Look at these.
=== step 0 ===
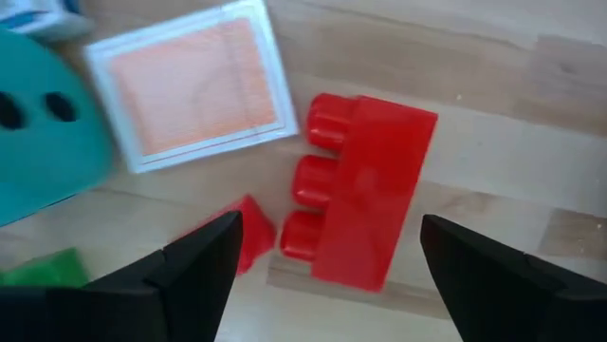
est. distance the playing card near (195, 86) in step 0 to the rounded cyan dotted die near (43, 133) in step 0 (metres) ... 0.067
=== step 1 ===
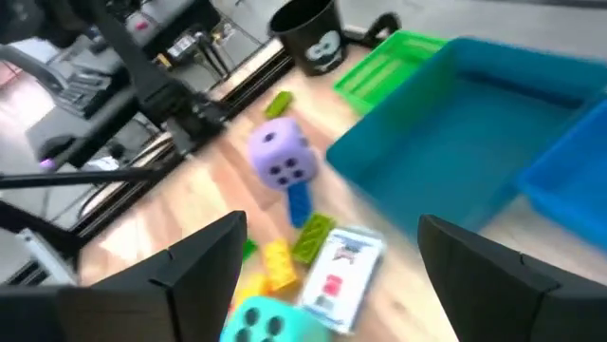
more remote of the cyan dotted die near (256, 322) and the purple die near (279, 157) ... purple die
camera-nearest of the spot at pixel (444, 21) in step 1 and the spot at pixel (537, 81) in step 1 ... spot at pixel (537, 81) in step 1
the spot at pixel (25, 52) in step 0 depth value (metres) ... 0.139
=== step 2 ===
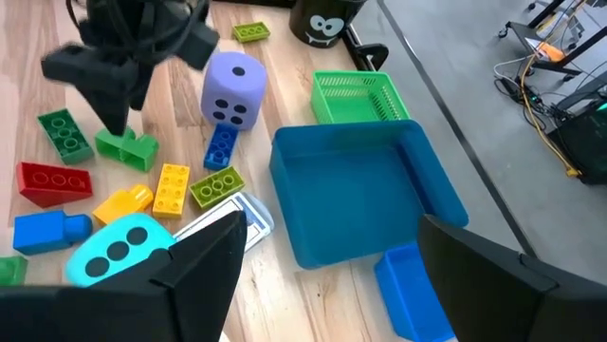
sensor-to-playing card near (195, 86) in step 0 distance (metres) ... 0.152
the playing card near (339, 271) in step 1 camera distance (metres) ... 0.347
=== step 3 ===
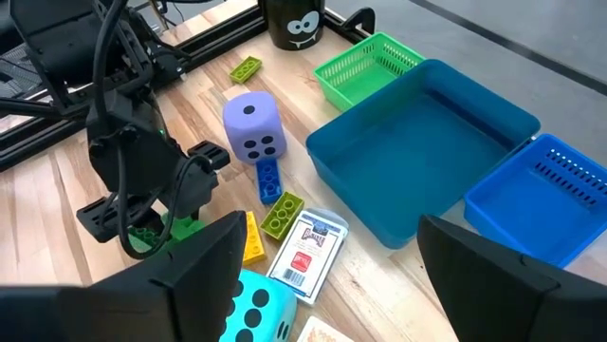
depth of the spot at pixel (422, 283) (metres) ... 0.366
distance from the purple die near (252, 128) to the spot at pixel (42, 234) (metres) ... 0.367
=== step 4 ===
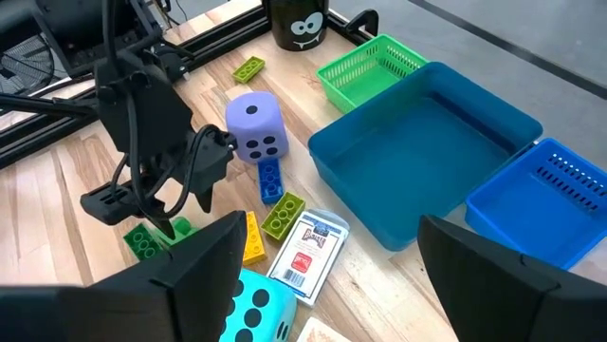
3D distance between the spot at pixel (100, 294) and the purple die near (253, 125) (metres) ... 0.392
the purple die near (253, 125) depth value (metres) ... 0.423
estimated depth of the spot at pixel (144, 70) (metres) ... 0.232
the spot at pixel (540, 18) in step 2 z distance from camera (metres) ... 2.880
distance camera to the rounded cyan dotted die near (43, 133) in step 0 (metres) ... 0.132
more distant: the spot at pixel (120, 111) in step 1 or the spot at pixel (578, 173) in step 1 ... spot at pixel (120, 111) in step 1
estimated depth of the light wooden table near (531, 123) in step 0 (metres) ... 0.165
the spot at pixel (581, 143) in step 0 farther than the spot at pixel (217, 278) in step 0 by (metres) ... 0.084
